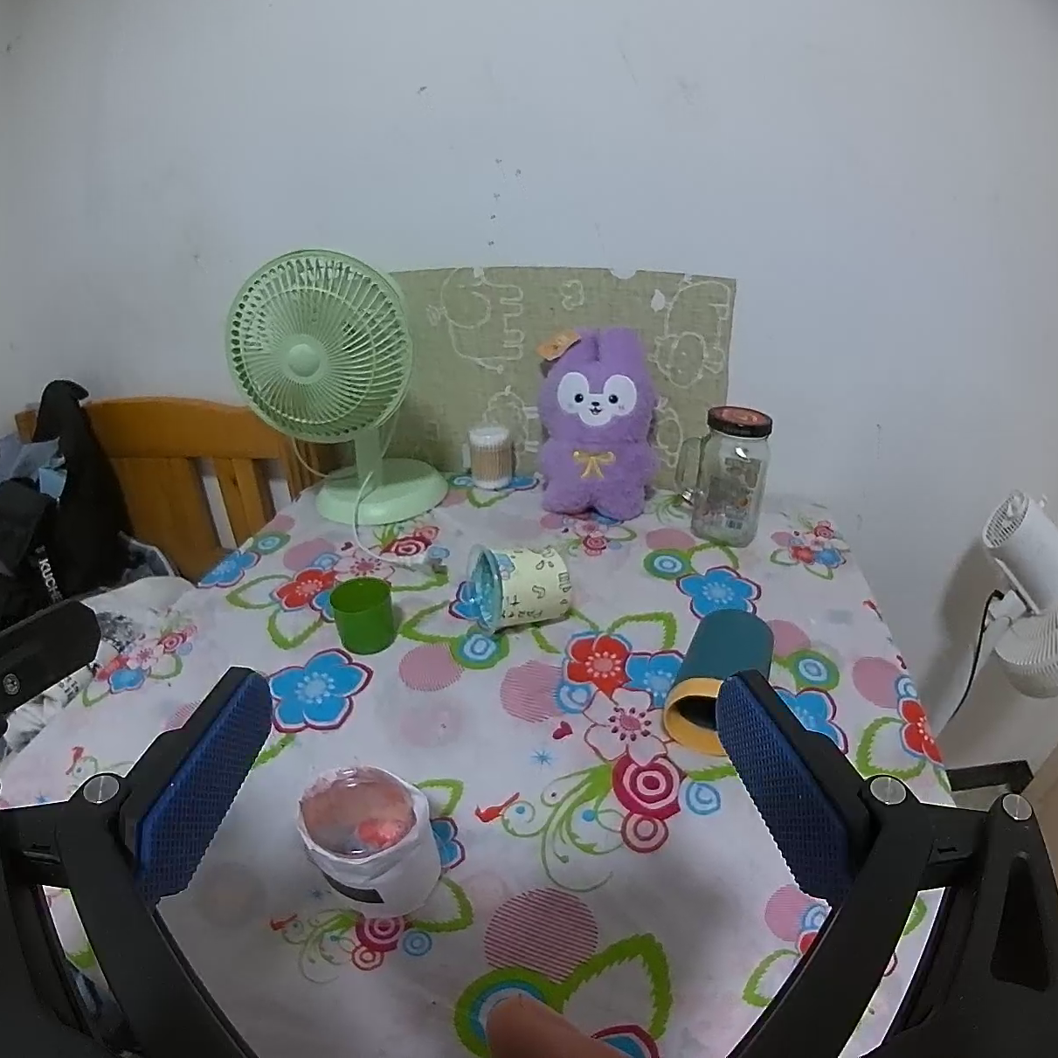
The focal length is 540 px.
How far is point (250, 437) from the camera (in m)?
0.794
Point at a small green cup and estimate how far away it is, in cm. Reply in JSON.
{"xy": [363, 615], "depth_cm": 41.7}
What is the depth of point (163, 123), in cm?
59.9
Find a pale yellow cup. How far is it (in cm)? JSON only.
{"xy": [520, 583], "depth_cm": 42.6}
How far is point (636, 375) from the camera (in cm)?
60.3
